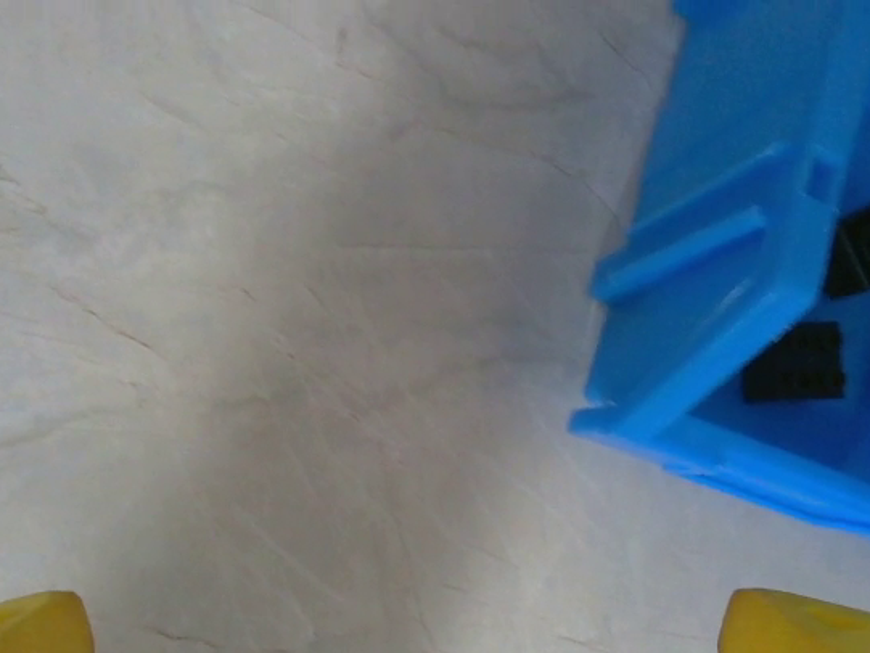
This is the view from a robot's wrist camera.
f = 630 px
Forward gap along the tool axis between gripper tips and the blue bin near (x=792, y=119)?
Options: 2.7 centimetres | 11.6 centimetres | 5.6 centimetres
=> 11.6 centimetres
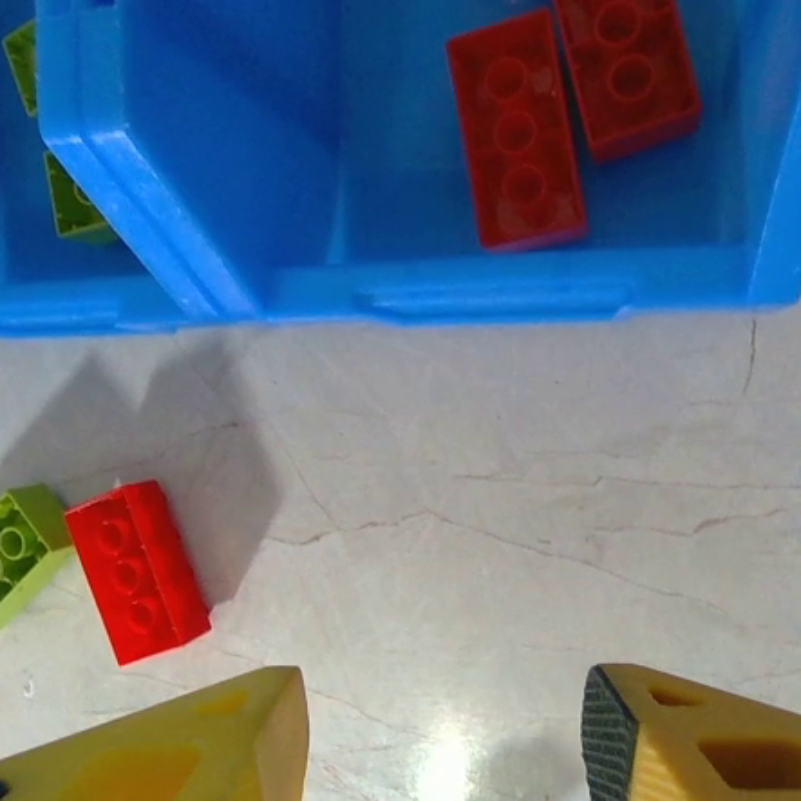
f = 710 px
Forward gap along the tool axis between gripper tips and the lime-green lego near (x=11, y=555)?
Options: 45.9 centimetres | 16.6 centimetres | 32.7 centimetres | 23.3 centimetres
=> 16.6 centimetres
